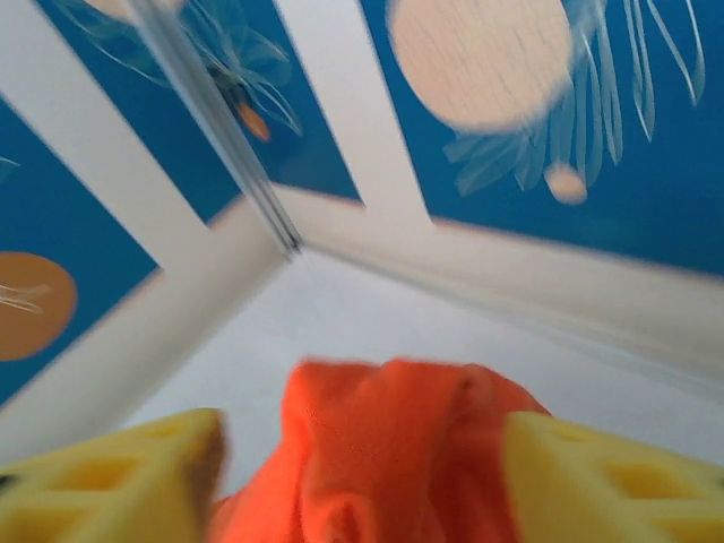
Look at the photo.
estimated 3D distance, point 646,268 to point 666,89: 18.4 cm
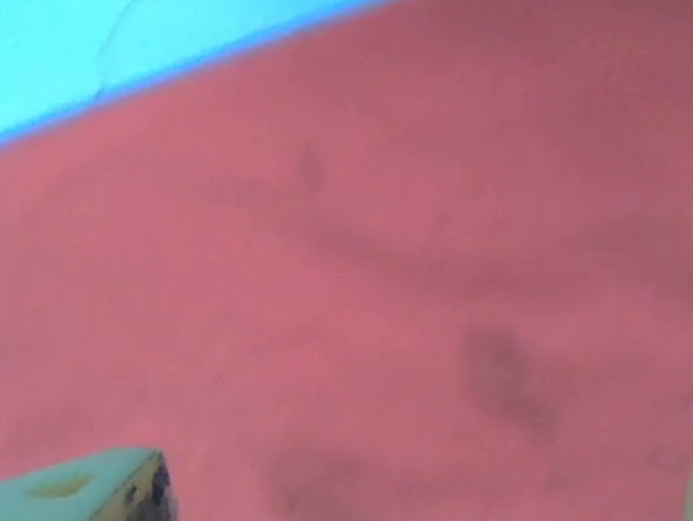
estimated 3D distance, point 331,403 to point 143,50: 11.3 cm
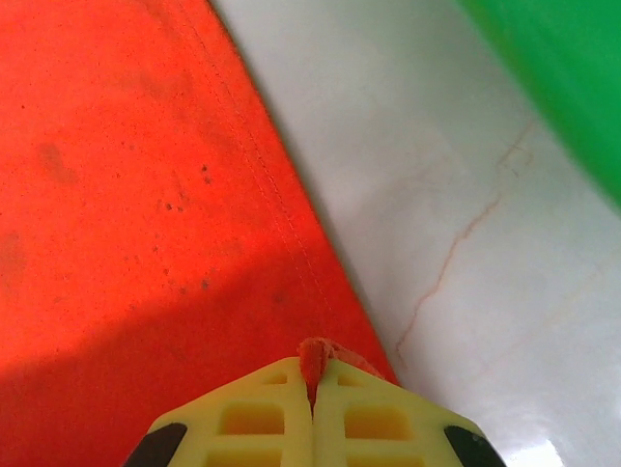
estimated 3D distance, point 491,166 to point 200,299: 12.4 cm
